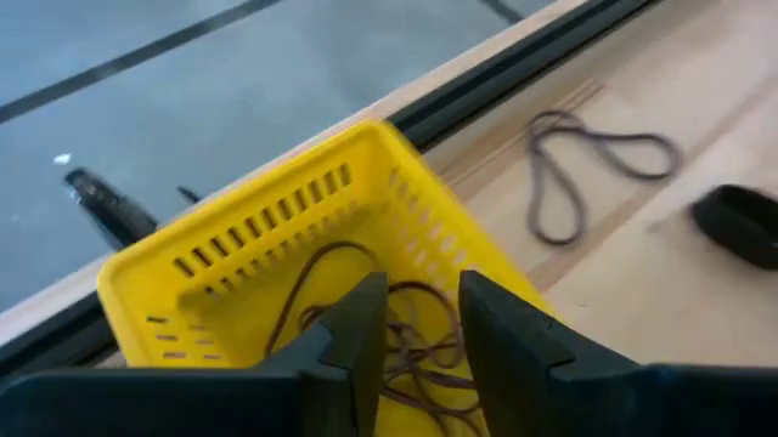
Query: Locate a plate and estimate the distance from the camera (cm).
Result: I can't answer that: there isn't a plate in the photo.
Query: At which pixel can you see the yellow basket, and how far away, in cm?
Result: (x=304, y=254), 18.3cm
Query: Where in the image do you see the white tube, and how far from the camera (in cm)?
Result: I don't see a white tube.
